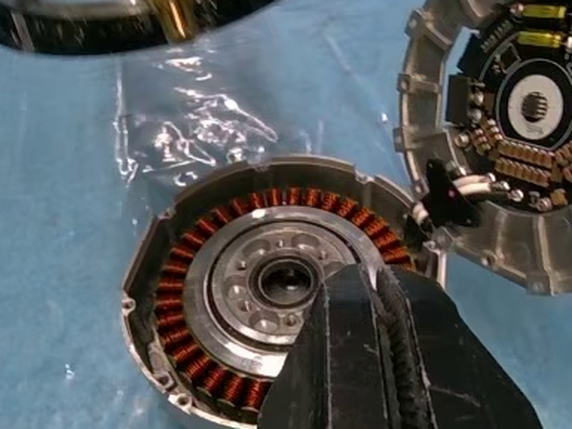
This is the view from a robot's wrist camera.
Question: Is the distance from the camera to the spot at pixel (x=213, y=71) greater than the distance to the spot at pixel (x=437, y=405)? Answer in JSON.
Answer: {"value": true}

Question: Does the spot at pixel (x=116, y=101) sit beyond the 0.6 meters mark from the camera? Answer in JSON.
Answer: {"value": false}

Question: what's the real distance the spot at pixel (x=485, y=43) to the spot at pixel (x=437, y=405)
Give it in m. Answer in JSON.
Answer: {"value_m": 0.117}

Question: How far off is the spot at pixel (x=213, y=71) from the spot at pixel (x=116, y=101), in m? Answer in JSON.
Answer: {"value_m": 0.047}

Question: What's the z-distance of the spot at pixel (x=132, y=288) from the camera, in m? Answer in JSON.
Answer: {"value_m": 0.167}

